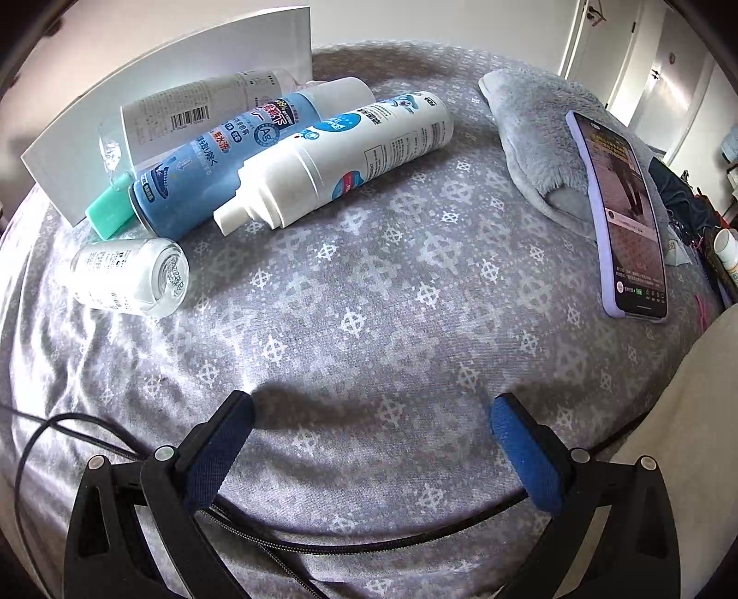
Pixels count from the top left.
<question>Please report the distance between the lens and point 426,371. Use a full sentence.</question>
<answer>As far as I can tell, point 426,371 is 118 mm from the camera.</answer>
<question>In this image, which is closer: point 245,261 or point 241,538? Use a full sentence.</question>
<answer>From the camera's viewpoint, the closer of point 245,261 and point 241,538 is point 241,538.</answer>
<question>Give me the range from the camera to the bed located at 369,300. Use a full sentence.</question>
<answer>The distance between the lens and the bed located at 369,300 is 133 mm.</answer>
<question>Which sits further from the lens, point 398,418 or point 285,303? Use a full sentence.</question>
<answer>Of the two, point 285,303 and point 398,418, the farther is point 285,303.</answer>
